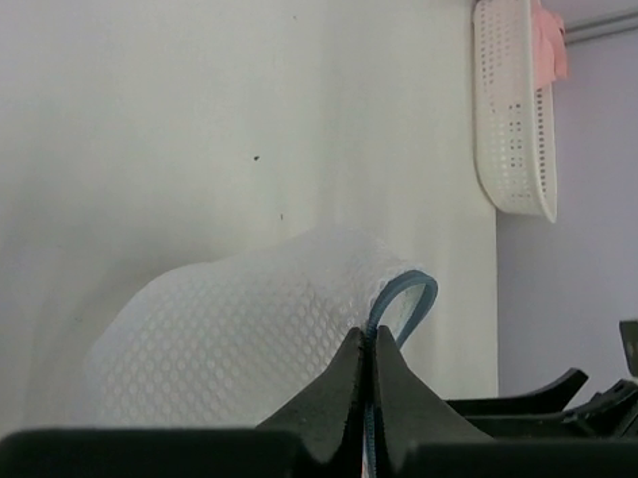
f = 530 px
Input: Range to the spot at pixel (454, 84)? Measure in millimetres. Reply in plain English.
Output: From the viewpoint of this photo, the spot at pixel (454, 84) is 683 mm away.
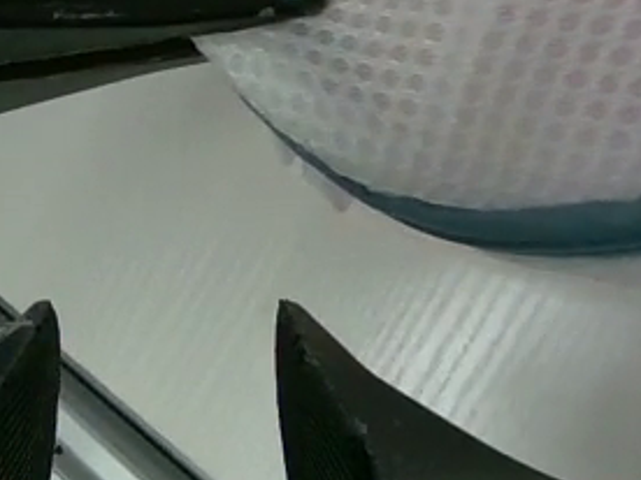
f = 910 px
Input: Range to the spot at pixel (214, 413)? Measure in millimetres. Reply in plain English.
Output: From the viewpoint of this photo, the spot at pixel (214, 413) is 268 mm away.
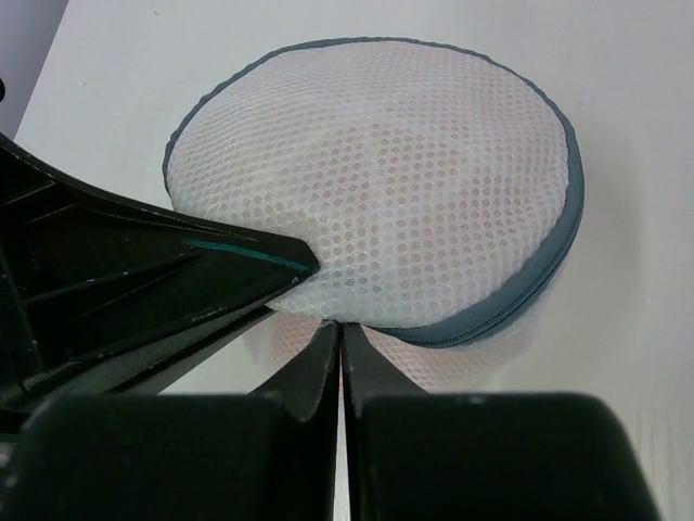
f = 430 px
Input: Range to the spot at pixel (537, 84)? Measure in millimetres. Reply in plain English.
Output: From the viewpoint of this photo, the spot at pixel (537, 84) is 279 mm away.
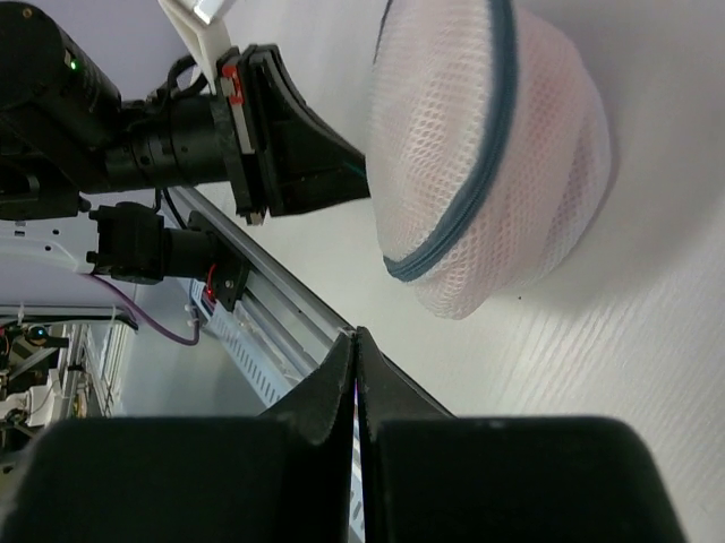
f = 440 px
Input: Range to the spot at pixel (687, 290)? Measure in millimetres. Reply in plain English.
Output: From the viewpoint of this photo, the spot at pixel (687, 290) is 201 mm away.
